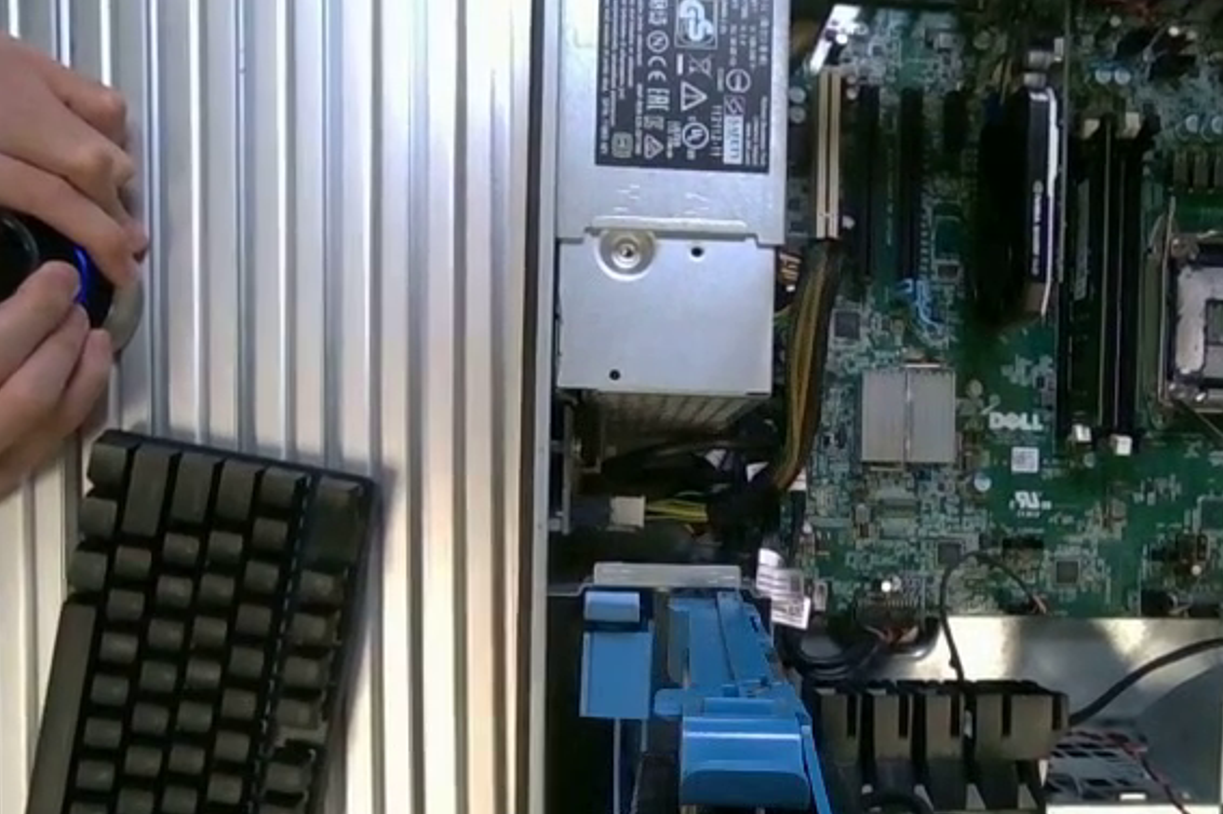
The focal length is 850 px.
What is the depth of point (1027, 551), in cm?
40.7
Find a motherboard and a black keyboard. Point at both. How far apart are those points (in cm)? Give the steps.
Motherboard: at (1094, 197), depth ≈ 39.2 cm
Black keyboard: at (214, 568), depth ≈ 37.4 cm
Difference across the image ≈ 43.4 cm
Depth difference = 39.2 − 37.4 = 1.8 cm
Total distance = √(difference across the image² + depth difference²) = √(43.4² + 1.8²) = 43.4 cm
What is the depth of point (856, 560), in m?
0.403
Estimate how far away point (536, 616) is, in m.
0.242
